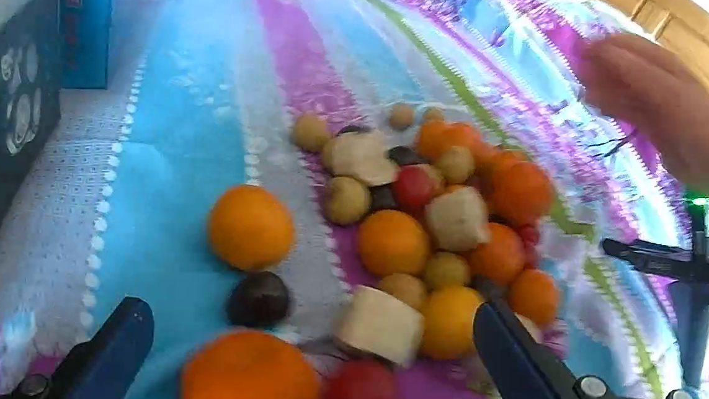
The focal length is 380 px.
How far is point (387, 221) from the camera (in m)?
0.189
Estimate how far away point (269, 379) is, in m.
0.104
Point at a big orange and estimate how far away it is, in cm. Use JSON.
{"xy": [250, 391], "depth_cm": 9.9}
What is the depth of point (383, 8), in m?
0.655
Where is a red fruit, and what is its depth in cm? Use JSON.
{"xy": [360, 396], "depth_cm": 12.2}
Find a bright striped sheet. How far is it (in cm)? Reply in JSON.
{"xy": [190, 104], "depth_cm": 23.3}
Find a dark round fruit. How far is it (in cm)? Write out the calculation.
Position in the image: (259, 298)
Opposite edges: (229, 296), (292, 304)
Apparent span = √((292 − 229)² + (304 − 296)²) = 64 px
Physical span ≈ 2.5 cm
Depth = focal length × physical span / apparent span = 380 × 2.5 / 64 = 14.8 cm
